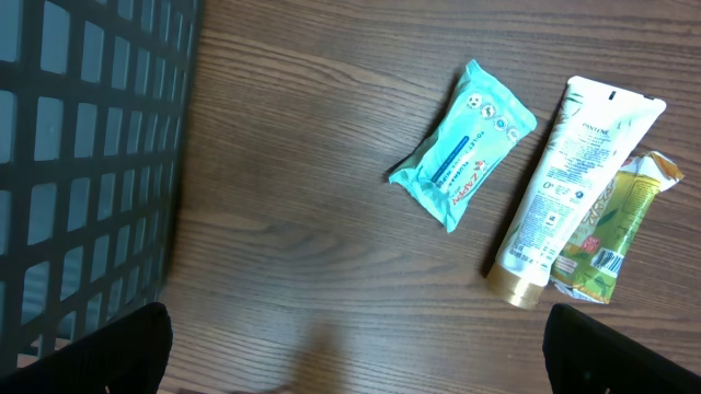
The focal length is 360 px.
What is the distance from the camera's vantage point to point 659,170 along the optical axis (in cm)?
28.8

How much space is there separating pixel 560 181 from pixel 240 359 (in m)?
0.356

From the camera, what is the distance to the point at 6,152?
13.1 cm

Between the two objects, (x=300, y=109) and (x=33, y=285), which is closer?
(x=33, y=285)

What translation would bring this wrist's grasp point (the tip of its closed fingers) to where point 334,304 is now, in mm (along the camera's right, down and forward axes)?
(-17, 75, 267)

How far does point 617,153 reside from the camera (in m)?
0.300

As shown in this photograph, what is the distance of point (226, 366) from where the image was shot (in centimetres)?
37.2

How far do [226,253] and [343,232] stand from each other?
0.390ft

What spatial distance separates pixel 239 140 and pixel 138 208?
12.0cm

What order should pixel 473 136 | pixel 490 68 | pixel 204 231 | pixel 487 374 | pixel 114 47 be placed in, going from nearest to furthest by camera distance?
pixel 114 47 → pixel 473 136 → pixel 490 68 → pixel 204 231 → pixel 487 374

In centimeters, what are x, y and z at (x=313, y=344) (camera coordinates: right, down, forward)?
(-4.0, 15.2, 36.9)

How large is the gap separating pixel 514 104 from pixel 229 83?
25.7cm

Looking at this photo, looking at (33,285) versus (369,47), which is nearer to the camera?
(33,285)

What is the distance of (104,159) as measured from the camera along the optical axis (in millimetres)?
192

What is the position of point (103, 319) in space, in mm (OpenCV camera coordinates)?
(-155, 75, 219)

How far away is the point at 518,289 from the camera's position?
0.314 meters

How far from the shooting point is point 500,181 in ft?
1.125

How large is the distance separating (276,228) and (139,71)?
0.182 metres

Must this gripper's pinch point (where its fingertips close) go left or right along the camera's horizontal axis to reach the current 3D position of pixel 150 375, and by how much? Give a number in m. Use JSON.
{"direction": "left", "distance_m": 0.049}

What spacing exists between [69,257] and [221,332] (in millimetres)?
219

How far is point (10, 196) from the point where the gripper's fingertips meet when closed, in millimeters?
142

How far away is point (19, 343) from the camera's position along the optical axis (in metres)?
0.154

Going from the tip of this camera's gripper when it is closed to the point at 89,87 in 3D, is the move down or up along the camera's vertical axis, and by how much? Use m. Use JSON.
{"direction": "up", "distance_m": 0.087}

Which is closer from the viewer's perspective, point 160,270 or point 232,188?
point 160,270

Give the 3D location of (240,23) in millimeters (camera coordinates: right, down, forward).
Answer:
(-101, -158, 320)

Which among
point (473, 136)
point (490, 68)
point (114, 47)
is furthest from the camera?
point (490, 68)

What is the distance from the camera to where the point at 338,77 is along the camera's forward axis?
1.075 feet
